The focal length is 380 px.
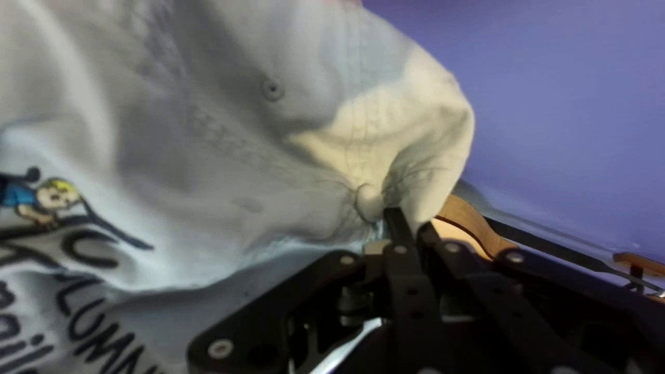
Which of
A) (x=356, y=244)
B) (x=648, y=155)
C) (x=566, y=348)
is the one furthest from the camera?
(x=648, y=155)

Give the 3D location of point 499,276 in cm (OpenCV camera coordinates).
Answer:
(4.4, 2.4, 10.3)

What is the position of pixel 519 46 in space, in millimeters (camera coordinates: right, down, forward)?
(238, -185, 493)

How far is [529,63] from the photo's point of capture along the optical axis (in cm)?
50.8

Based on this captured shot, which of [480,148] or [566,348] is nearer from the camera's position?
[566,348]

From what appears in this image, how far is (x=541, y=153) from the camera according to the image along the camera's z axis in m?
0.639

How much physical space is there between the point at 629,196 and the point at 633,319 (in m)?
0.721

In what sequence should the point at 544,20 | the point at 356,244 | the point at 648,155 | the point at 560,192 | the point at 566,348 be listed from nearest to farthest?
the point at 566,348, the point at 356,244, the point at 544,20, the point at 648,155, the point at 560,192

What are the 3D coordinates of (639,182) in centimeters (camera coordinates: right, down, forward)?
(50.3, -1.1, 63.0)

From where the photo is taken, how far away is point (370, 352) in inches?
3.36

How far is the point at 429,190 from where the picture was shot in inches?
6.08

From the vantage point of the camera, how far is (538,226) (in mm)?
817

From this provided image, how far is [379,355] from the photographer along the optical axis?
0.084 m

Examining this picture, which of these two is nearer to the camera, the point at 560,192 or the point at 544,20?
the point at 544,20

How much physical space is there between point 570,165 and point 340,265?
26.09 inches

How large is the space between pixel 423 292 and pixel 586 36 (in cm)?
50.8

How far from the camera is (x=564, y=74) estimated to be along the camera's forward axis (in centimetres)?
50.8

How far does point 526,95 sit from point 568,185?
235mm

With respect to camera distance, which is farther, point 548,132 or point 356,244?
point 548,132

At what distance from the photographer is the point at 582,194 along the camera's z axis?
0.695 meters

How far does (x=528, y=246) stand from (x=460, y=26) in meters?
0.520

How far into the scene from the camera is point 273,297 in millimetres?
102
